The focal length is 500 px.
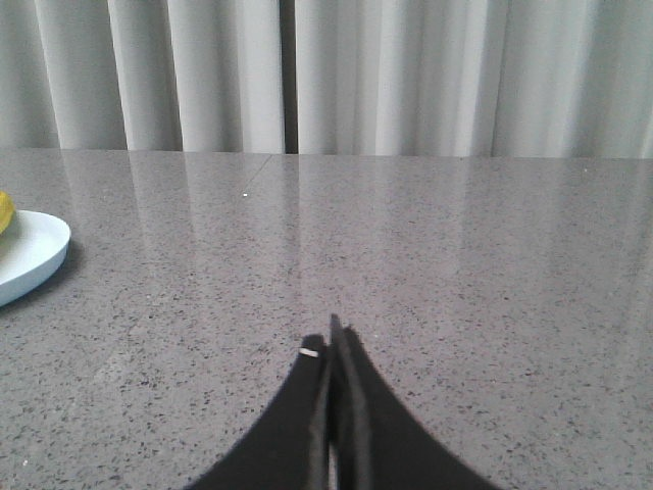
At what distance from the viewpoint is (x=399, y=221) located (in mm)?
480

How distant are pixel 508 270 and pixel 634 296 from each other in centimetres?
8.1

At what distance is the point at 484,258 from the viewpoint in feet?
1.314

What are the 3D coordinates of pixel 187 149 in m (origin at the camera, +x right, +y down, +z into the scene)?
(-0.207, -0.127, 0.765)

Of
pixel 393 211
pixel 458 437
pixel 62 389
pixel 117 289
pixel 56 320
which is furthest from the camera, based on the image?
pixel 393 211

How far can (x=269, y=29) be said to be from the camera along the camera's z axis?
689mm

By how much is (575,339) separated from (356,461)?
0.891 feet

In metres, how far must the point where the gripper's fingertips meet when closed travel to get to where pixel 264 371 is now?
0.161

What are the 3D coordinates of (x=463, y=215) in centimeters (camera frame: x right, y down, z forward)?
(13.7, -1.7, 49.2)

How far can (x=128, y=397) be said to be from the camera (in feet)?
0.823

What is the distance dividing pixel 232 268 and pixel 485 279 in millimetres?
188

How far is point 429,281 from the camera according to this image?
0.363 m

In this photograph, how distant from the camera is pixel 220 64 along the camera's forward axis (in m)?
0.739

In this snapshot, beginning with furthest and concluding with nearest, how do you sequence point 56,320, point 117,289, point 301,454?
1. point 117,289
2. point 56,320
3. point 301,454

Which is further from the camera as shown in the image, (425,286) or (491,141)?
(491,141)

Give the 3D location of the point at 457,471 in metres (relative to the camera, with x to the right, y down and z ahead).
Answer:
(0.017, 0.030, 0.064)

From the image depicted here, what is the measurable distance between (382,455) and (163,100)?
2.527ft

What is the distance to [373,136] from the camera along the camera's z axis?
2.388ft

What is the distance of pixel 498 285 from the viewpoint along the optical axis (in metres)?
0.358

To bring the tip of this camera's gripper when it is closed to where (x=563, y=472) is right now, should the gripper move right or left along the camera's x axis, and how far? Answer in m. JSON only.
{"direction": "right", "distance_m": 0.095}

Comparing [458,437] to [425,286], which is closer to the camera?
[458,437]

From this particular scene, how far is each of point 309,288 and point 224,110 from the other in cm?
48.8

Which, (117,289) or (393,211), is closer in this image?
(117,289)

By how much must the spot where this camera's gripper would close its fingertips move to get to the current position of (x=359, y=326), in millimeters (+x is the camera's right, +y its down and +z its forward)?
(19, 25, 193)

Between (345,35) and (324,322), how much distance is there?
1.648 ft

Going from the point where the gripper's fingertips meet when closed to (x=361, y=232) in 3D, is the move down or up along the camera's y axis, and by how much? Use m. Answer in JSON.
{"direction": "up", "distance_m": 0.033}

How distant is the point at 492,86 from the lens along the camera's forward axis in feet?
2.253
